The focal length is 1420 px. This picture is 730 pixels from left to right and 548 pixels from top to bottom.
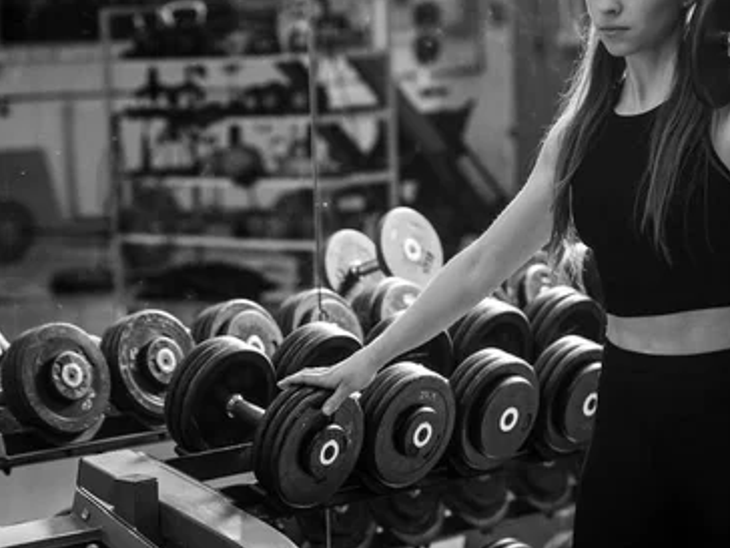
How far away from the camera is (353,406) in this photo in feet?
7.79

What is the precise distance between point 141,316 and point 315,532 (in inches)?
27.9

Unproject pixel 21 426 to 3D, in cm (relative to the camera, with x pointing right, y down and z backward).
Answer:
(-71, 32, -292)

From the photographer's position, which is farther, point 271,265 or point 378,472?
point 271,265

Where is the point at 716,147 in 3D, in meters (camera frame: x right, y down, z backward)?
(0.47, -0.17, -1.93)

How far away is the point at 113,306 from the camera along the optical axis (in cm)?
557

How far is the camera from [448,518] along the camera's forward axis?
3.84 m

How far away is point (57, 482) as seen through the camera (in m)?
3.52

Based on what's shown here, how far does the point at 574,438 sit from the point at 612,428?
29.9 inches

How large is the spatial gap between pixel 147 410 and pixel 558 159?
1.29 metres

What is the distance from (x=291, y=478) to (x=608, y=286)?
2.04 ft

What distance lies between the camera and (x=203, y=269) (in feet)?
22.4

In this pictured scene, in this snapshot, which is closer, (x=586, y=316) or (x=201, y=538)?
(x=201, y=538)

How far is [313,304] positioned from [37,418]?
2.34 ft

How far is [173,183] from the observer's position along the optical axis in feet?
22.5

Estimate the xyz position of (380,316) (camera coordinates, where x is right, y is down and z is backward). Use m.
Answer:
(0.03, 0.10, -3.22)

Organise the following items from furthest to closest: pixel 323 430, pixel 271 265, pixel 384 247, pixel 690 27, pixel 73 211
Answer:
pixel 271 265 → pixel 73 211 → pixel 384 247 → pixel 323 430 → pixel 690 27

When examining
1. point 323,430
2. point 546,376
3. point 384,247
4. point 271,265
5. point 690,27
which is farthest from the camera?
point 271,265

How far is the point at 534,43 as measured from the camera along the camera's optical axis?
455 cm

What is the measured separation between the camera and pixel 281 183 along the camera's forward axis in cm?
693

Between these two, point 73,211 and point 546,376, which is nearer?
point 546,376

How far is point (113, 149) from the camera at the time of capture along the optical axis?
6.45 m

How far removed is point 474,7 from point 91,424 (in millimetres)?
4665
